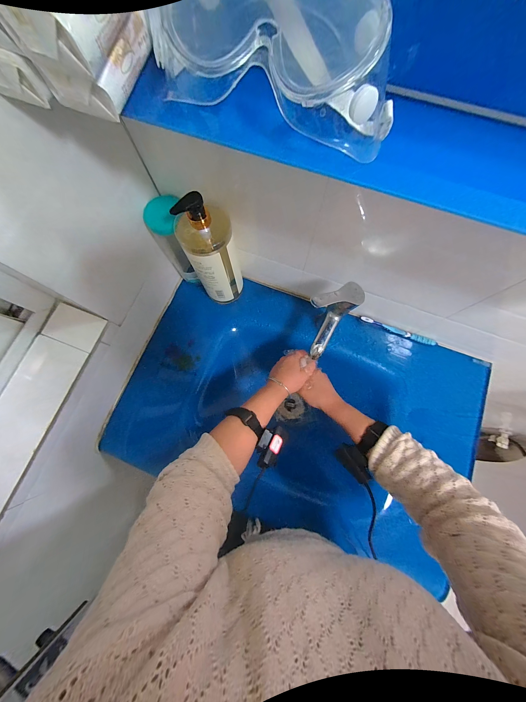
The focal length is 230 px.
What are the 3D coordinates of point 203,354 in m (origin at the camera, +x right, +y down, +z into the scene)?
(-0.151, 0.009, 0.582)

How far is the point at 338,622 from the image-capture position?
0.192 metres

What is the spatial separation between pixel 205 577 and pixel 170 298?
1.758 feet

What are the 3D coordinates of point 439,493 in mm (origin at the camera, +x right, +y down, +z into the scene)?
(232, 187, 301)

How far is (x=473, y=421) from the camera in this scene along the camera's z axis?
1.688ft

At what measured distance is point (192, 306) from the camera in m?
0.589

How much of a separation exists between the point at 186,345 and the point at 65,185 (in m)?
0.350

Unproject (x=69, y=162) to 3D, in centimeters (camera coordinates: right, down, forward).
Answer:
(-24.2, -23.5, 28.5)

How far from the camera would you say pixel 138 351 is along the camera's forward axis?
545mm

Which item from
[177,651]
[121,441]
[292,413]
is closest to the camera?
[177,651]

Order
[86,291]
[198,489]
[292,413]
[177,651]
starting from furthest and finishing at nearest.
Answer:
[292,413]
[86,291]
[198,489]
[177,651]

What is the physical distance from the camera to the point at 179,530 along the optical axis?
220mm

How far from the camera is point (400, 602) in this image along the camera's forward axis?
210 mm

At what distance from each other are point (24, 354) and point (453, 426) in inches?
34.74

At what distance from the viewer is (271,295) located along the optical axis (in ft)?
1.935

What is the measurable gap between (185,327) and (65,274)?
0.269 metres

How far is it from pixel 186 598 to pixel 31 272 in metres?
0.388

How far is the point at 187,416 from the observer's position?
558mm

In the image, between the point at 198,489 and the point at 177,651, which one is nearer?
the point at 177,651

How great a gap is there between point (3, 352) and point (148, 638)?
1.557ft

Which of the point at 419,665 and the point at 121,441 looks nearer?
the point at 419,665

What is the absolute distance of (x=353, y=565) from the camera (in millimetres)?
258

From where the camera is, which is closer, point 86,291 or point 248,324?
point 86,291
